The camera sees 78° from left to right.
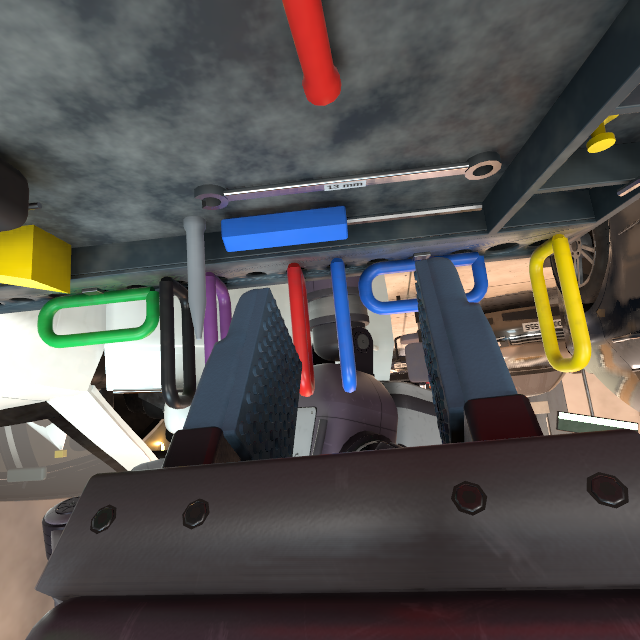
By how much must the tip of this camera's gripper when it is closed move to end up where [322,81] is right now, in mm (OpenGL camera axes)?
(-9, 106, -46)

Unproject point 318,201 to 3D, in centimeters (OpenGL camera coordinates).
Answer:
(-0.1, 9.5, -31.8)

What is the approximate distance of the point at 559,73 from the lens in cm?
20.7

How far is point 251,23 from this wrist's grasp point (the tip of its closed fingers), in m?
0.132

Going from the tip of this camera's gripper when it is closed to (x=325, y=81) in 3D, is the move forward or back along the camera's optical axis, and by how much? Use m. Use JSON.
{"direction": "forward", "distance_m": 0.047}

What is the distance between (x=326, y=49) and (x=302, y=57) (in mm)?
10

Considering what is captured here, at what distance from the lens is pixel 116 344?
135.8 cm

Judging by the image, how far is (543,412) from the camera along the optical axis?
10.050 m

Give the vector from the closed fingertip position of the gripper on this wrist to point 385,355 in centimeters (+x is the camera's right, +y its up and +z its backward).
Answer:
(27.9, -15.7, -162.3)

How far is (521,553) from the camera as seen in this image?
51mm

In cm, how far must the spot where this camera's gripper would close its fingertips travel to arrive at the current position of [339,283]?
22.5

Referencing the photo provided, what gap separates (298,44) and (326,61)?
0.015m

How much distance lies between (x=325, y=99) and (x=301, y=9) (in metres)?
0.044

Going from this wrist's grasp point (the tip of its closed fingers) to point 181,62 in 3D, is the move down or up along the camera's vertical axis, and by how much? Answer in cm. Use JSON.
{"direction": "up", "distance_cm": 11.6}

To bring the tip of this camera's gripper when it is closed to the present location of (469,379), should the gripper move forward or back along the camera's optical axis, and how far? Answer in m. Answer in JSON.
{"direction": "back", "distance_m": 0.052}

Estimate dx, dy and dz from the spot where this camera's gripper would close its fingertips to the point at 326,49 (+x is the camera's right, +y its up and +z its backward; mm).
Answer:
(-8, 112, -33)

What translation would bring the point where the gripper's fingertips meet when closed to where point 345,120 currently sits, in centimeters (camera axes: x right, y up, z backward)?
(0.4, 11.4, -9.6)

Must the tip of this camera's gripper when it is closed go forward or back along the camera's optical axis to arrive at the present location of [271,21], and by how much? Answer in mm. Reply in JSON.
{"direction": "forward", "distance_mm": 33}

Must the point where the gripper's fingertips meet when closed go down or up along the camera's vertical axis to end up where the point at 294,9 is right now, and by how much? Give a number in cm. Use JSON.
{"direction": "up", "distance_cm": 11.2}

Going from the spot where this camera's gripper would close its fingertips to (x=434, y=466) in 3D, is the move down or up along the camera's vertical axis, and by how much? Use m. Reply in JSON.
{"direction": "down", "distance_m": 0.023}
